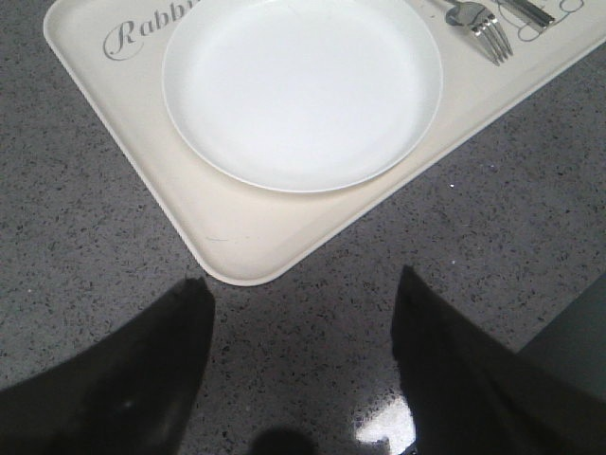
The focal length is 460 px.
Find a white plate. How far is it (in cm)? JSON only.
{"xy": [297, 95], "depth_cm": 32.2}
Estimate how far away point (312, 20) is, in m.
0.349
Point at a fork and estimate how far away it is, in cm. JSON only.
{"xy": [470, 14], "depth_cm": 35.1}
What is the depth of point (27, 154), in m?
0.306
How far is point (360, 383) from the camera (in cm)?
24.9
